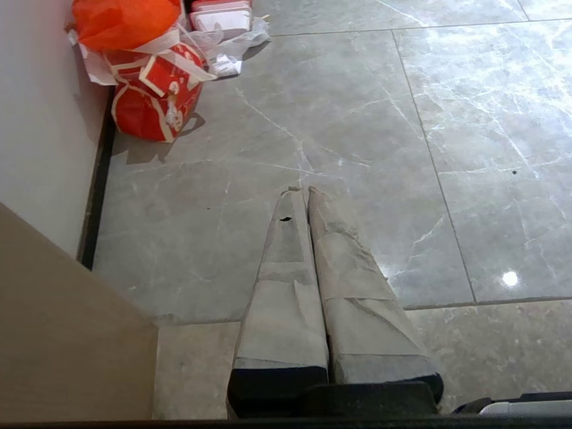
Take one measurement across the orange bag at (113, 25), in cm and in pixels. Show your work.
Physical span ≈ 18.3 cm
Opposite edges: (75, 25), (171, 25)
Apparent span = 171 − 75 = 96 px
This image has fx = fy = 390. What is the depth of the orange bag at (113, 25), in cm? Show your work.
Depth = focal length × physical span / apparent span = 390 × 18.3 / 96 = 74.3 cm
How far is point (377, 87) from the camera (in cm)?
102.7
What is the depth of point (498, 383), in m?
0.673
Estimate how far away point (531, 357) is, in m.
0.691
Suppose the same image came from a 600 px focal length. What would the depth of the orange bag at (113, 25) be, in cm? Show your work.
Depth = focal length × physical span / apparent span = 600 × 18.3 / 96 = 114.4 cm
